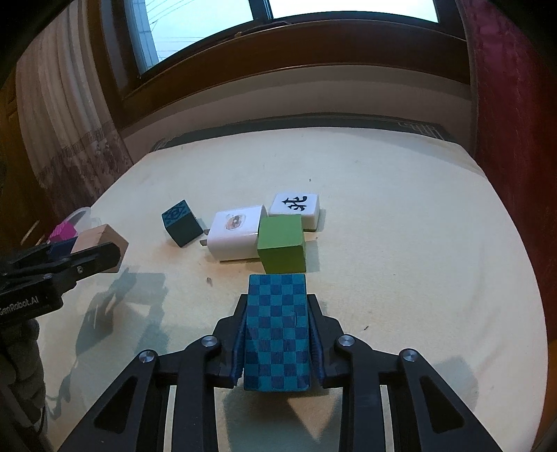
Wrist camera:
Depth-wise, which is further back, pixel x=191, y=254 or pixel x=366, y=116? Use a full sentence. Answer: Of pixel x=191, y=254 and pixel x=366, y=116, the one with the larger depth is pixel x=366, y=116.
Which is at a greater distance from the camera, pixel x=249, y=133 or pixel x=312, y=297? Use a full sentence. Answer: For pixel x=249, y=133 versus pixel x=312, y=297, the deeper object is pixel x=249, y=133.
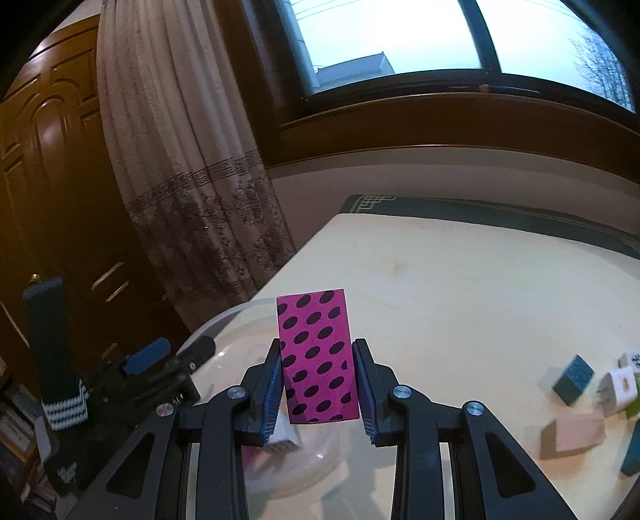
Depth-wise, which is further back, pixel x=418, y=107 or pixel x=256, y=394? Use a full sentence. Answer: Of pixel x=418, y=107 and pixel x=256, y=394, the one with the larger depth is pixel x=418, y=107.
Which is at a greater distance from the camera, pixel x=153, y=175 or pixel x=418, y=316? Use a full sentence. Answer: For pixel x=153, y=175 versus pixel x=418, y=316, the deeper object is pixel x=153, y=175.
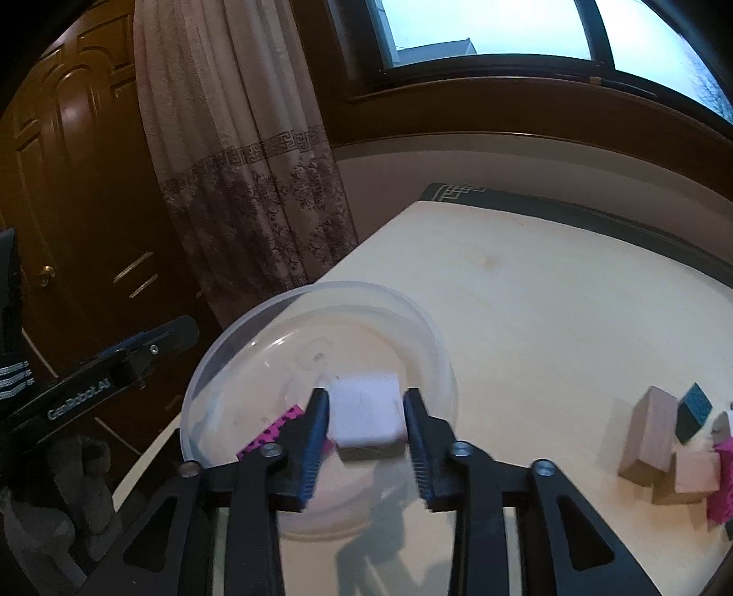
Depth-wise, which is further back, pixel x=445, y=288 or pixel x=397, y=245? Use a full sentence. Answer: Of pixel x=445, y=288 and pixel x=397, y=245, the one with the larger depth is pixel x=397, y=245.
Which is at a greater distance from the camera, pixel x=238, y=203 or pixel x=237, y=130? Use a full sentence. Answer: For pixel x=238, y=203 versus pixel x=237, y=130, the deeper object is pixel x=238, y=203.
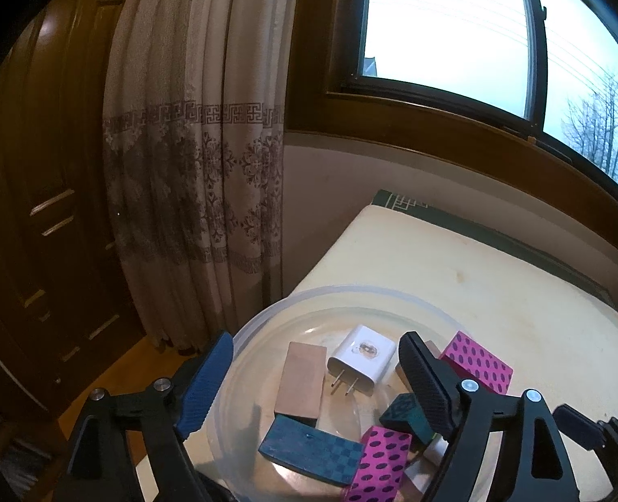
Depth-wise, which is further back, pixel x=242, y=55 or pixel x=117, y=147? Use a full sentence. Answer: Of pixel x=242, y=55 and pixel x=117, y=147, the one with the larger depth is pixel x=117, y=147.
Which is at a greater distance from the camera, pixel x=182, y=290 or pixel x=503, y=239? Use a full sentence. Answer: For pixel x=182, y=290 versus pixel x=503, y=239, the deeper object is pixel x=182, y=290.
